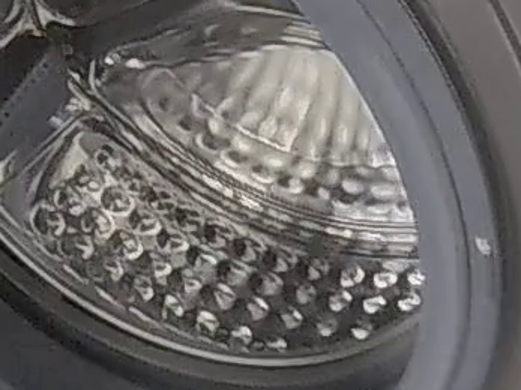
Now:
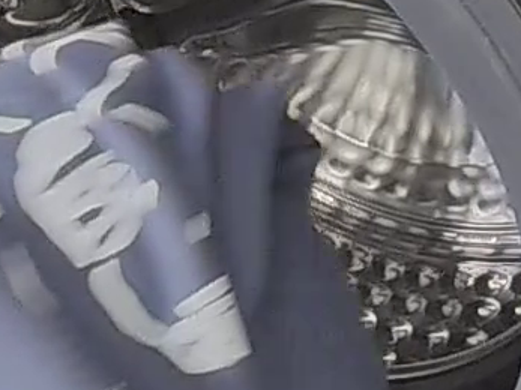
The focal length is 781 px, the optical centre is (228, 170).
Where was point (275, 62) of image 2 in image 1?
[198, 71]
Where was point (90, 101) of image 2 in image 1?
moved
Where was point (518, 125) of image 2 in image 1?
[395, 88]
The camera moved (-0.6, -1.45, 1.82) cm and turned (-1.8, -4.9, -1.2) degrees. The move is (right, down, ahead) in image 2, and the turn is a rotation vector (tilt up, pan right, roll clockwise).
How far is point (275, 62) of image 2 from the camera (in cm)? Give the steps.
Same point in image 1: (198, 71)
Lens distortion: small
Without the rotation = (198, 71) rotated by (1.8, 4.9, 1.2) degrees = (267, 46)
Shift in y = 46 - 62 = -16 px
Pixels from centre = 46 - 170 = -124 px
Depth = (focal length * move down - pixels from centre * move ahead) / shift = (781 * (-1.45) - (-124) * 1.82) / (-16) = (-1132.45 - (-225.68)) / (-16) = -906.77 / (-16) = 56.7 cm
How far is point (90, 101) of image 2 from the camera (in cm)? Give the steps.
Same point in image 1: it moved, so can't triangulate
Estimated depth ≈ 20.0 cm
